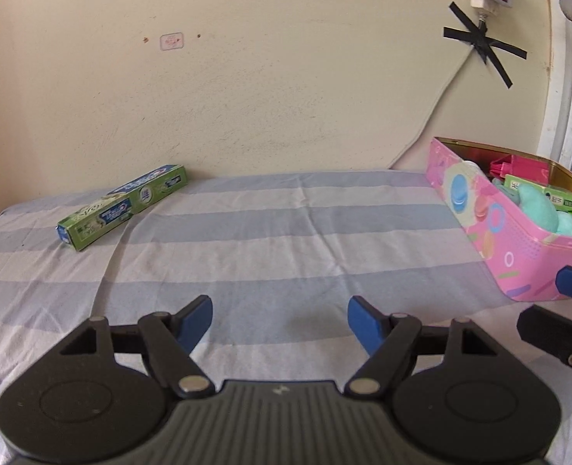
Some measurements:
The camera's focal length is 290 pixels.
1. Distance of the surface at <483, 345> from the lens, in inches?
Looks like 2.7 inches.
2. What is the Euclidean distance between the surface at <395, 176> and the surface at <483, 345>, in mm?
They're about 397 millimeters apart.
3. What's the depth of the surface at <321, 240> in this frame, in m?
0.277 meters or so.
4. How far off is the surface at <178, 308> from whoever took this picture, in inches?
Approximately 8.0 inches.
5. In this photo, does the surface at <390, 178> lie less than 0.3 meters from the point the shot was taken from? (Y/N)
N
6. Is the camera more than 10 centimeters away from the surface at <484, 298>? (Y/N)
Y
